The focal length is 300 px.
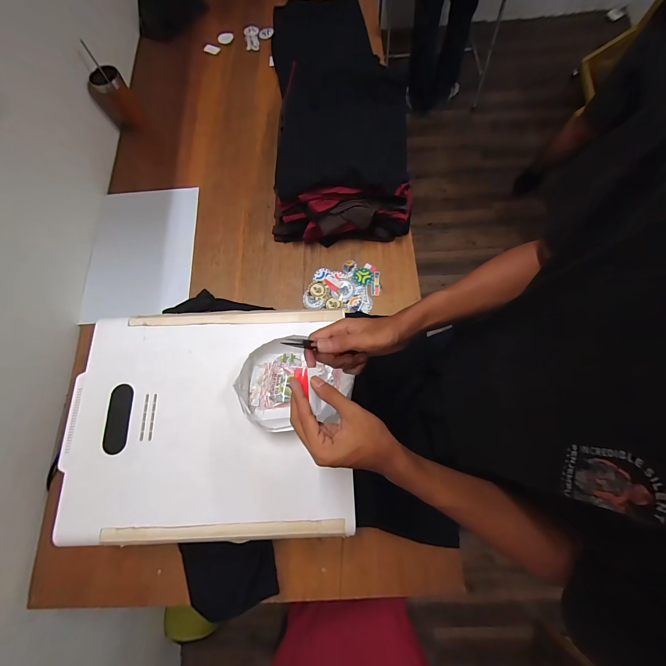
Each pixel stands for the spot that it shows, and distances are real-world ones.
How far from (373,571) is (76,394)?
26.70 inches

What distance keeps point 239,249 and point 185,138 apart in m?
0.520

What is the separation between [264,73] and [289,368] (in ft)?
3.528

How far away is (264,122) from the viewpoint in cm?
100.1

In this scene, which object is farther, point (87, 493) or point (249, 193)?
point (249, 193)

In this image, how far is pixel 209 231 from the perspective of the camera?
86.8 cm

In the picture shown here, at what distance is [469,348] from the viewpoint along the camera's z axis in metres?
0.467

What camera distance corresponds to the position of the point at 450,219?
5.730 ft

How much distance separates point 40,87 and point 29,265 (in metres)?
0.464

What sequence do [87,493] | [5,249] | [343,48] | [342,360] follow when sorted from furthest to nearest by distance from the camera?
[343,48] > [5,249] > [87,493] > [342,360]

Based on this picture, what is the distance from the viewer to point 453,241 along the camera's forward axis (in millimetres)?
1726

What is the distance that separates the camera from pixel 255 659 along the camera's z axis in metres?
1.192

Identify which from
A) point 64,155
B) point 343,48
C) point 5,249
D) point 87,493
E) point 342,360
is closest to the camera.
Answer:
point 342,360

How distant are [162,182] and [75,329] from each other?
0.565 meters

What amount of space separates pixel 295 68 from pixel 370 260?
621 mm

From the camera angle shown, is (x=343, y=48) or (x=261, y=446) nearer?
(x=261, y=446)

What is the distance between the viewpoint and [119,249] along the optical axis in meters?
0.863

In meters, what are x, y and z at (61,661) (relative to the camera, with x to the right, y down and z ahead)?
(-1.137, 1.374, 1.256)

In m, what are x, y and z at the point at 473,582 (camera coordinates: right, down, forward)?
(0.558, 0.993, 1.196)

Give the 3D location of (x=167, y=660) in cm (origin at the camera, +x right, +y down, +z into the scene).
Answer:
(-77.9, 153.9, 141.1)

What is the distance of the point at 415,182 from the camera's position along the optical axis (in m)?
1.812

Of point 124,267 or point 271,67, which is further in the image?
point 271,67

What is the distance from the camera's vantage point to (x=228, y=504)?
1.662 ft
